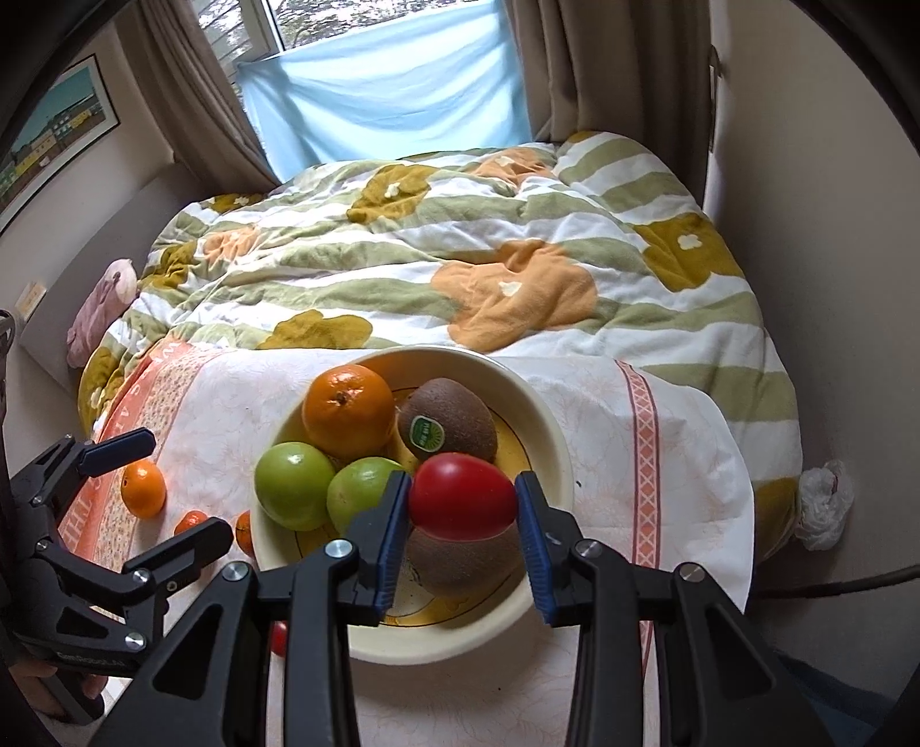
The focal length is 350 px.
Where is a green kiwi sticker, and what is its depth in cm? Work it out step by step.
Pixel: (426, 434)
Edge pixels: (409, 427), (443, 441)
Apparent span = √((443 − 409)² + (441 − 427)²) = 37 px
True span ≈ 2.1 cm
Depth = focal length × true span ÷ apparent span = 350 × 2.1 ÷ 37 = 19.9 cm
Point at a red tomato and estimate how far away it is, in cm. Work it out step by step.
Pixel: (461, 499)
Edge pixels: (462, 454), (462, 541)
Apparent span = 541 − 454 = 87 px
True span ≈ 2.7 cm
Depth = focal length × true span ÷ apparent span = 350 × 2.7 ÷ 87 = 10.9 cm
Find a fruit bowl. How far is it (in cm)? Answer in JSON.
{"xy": [423, 628], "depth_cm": 16.2}
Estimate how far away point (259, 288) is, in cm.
74.2
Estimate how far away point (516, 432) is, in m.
0.217
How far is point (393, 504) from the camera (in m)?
0.093
